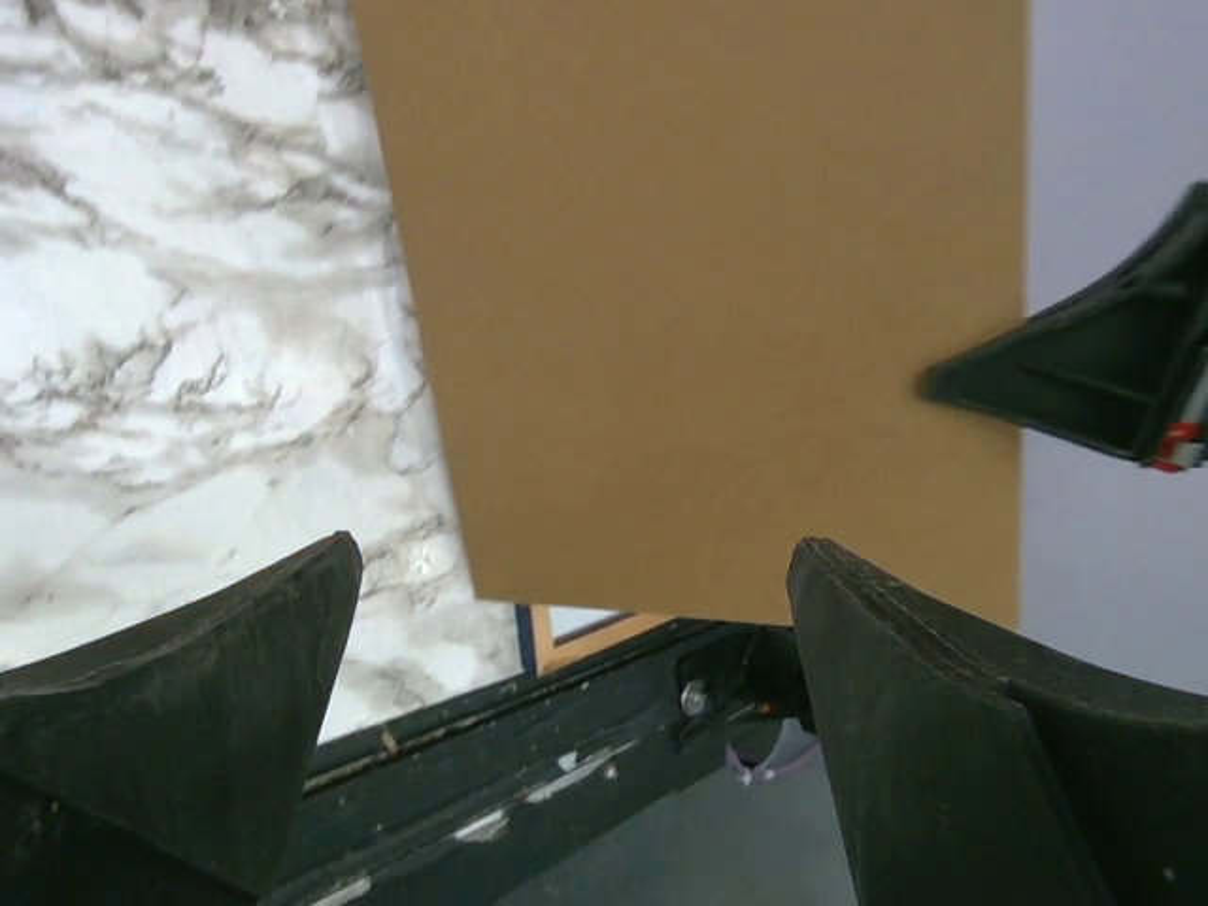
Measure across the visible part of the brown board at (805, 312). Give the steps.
Real size ≈ 29.2 cm
Edge pixels: (418, 312), (1020, 312)
Size in pixels = 1020 - 418 = 602 px
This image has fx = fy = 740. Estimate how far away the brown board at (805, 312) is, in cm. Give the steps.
Distance from the camera = focal length * real size / size in pixels = 740 * 29.2 / 602 = 35.9 cm
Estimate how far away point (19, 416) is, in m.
0.319
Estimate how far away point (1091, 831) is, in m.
0.061
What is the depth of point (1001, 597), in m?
0.325
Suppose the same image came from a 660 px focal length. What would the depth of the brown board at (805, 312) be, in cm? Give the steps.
Distance from the camera = focal length * real size / size in pixels = 660 * 29.2 / 602 = 32.0 cm
